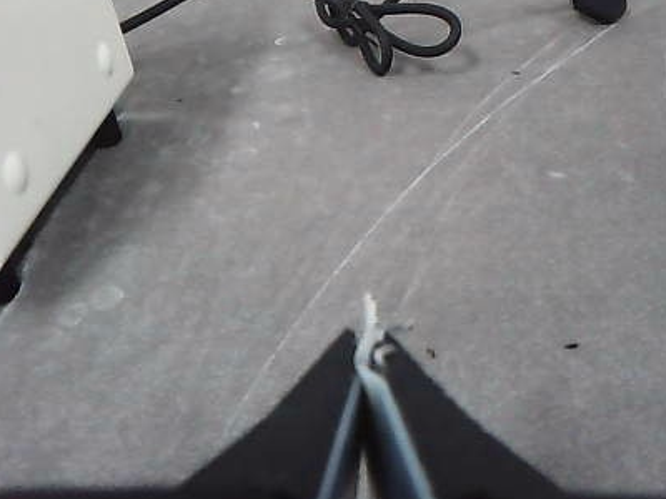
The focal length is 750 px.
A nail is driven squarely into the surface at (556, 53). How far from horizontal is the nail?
90 degrees
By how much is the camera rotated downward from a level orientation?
37 degrees
